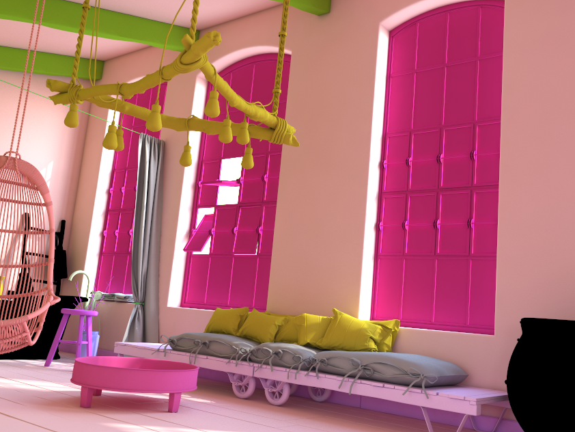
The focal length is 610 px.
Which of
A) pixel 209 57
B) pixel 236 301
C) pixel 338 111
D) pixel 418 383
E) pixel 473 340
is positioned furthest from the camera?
pixel 209 57

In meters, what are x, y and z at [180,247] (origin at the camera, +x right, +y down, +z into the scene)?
(-1.26, 0.37, 7.19)

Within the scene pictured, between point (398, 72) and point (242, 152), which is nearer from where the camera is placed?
point (398, 72)

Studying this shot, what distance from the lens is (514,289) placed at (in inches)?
180

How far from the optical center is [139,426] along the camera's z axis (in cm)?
359

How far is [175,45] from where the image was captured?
7.28 metres

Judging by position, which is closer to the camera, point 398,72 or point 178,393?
point 178,393

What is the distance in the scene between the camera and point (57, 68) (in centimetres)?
830

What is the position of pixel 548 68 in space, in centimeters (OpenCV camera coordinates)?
(206, -117, 471)

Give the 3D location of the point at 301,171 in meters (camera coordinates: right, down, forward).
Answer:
(0.14, -0.45, 6.11)

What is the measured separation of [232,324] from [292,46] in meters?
3.01

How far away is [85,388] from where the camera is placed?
407cm

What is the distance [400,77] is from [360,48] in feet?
1.63

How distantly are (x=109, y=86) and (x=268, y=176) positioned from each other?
2.59 m

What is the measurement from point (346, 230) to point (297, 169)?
0.91 meters

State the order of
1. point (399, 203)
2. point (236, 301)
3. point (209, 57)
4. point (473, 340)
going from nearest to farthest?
point (473, 340) → point (399, 203) → point (236, 301) → point (209, 57)

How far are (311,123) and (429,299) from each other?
7.05 feet

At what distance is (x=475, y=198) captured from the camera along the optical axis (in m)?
5.12

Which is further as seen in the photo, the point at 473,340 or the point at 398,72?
the point at 398,72

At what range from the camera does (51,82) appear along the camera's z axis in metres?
4.61

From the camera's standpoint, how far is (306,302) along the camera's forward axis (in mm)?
5775

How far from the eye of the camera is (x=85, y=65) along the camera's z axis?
8.64 meters

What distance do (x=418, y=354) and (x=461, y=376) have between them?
521mm
